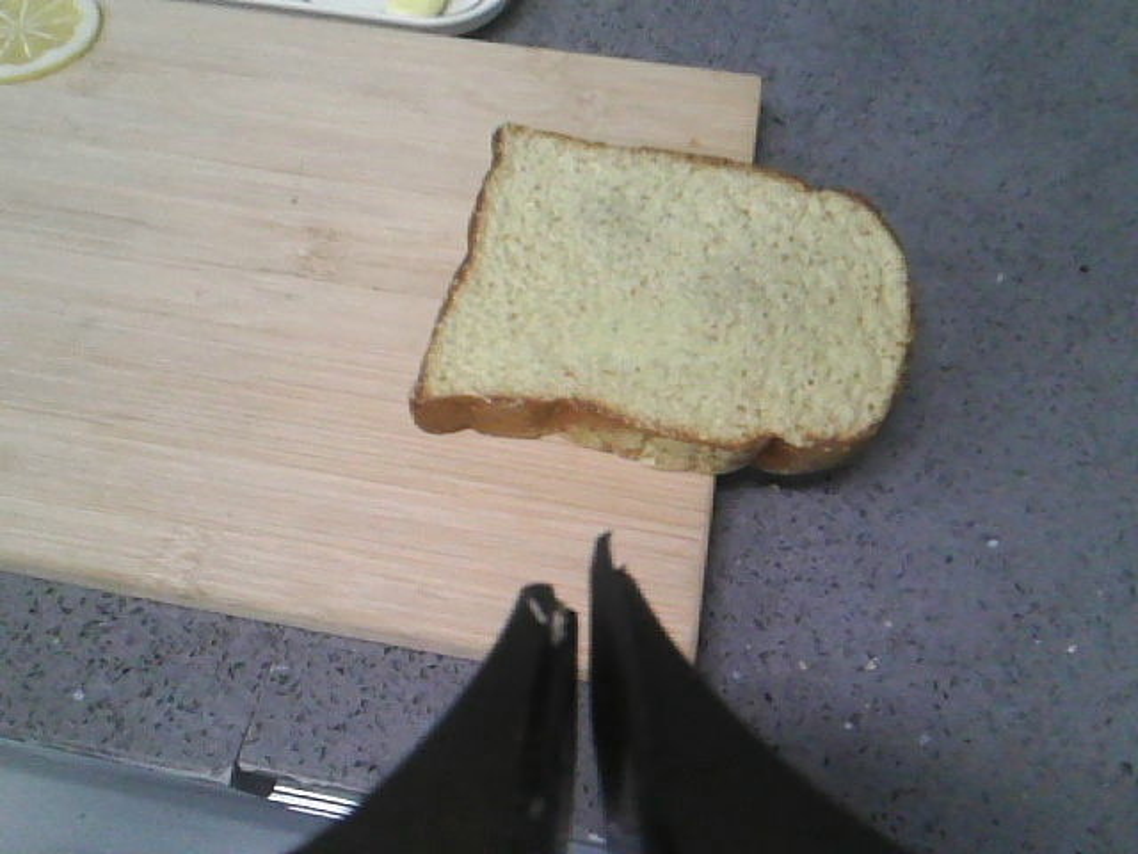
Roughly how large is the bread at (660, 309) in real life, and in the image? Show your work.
Actual size ≈ 13.9 cm
Edges: (455, 275), (906, 351)
Size in the image = √((906 - 455)² + (351 - 275)²) = 457 px
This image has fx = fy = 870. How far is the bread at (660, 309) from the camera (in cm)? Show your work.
Distance = focal length × actual size / size in the image = 870 × 13.9 / 457 = 26.5 cm
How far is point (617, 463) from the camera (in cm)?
26.2
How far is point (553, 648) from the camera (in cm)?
9.9
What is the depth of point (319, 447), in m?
0.263
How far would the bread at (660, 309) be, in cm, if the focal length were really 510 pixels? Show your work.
Distance = focal length × actual size / size in the image = 510 × 13.9 / 457 = 15.5 cm
